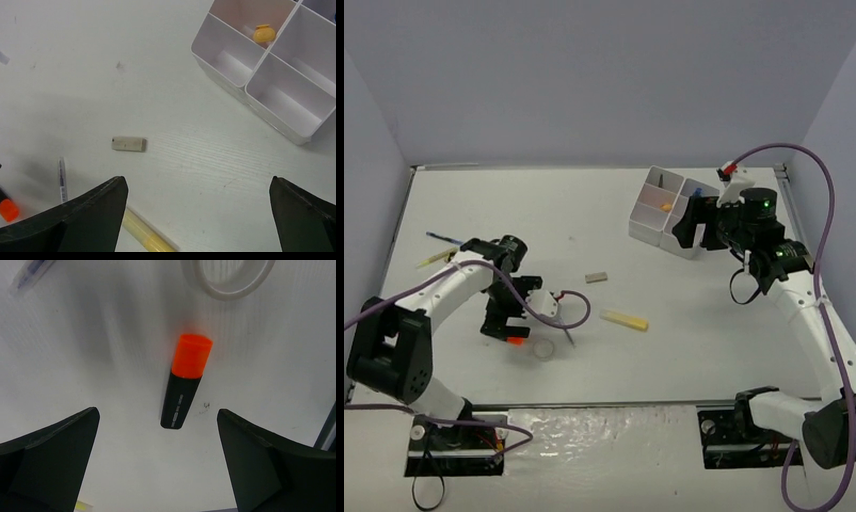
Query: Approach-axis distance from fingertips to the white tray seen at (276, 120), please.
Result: Looks like 15.2 cm.
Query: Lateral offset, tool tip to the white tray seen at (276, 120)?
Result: It's 9.3 cm right.
